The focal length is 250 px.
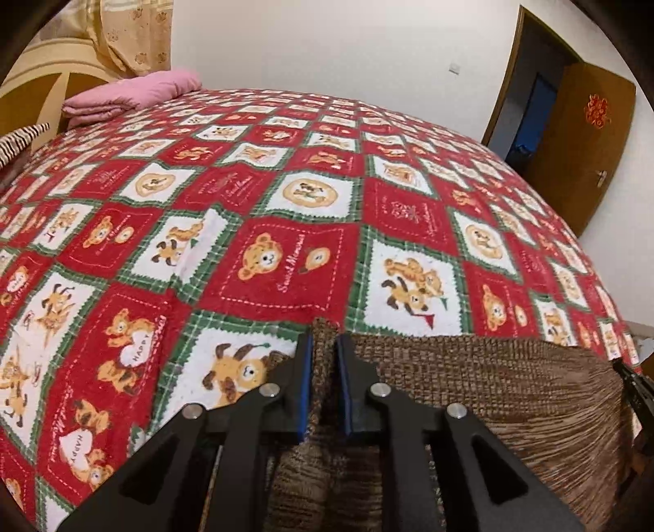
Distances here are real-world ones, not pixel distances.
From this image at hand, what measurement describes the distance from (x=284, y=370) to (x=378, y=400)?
0.120ft

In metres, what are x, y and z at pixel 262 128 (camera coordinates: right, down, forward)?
(-0.102, -0.265, 0.378)

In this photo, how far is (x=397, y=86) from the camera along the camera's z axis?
132.1cm

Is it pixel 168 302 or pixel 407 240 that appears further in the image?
pixel 407 240

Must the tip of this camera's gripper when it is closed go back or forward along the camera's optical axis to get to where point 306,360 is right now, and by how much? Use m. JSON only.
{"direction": "back", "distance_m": 0.037}

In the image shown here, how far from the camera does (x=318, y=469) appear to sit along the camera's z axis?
0.272 feet

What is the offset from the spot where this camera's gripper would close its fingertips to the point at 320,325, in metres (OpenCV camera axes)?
(0.000, -0.010, 0.003)

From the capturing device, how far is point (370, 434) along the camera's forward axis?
6.2 cm

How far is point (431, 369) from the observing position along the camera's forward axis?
0.400 ft

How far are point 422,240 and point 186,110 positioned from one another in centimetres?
67.9

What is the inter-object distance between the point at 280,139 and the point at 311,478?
1.344 feet

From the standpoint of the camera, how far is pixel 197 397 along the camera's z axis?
0.337 ft

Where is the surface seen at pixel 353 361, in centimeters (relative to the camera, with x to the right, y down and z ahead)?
(1.3, 3.3, 9.5)

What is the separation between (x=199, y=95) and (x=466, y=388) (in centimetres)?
112.9

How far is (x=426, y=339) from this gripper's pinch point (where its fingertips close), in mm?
64

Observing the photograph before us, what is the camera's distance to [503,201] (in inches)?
13.66

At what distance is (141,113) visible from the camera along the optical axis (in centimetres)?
50.0

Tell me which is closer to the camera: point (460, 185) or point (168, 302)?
point (168, 302)

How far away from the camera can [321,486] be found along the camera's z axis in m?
0.077

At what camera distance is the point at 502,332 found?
6.13 inches

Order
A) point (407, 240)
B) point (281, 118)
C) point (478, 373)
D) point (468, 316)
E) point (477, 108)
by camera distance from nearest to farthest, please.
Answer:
point (478, 373) → point (468, 316) → point (407, 240) → point (281, 118) → point (477, 108)

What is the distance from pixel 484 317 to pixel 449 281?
0.134 feet

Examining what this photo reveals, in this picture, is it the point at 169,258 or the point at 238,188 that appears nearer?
the point at 169,258

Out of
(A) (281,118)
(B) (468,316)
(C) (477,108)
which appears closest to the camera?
(B) (468,316)

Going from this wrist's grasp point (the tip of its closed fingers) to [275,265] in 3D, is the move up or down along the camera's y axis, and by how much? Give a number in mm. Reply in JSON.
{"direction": "up", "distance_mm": 44}

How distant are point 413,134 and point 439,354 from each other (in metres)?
0.622

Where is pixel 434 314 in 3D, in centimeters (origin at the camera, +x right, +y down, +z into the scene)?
(7.8, 2.4, 15.8)
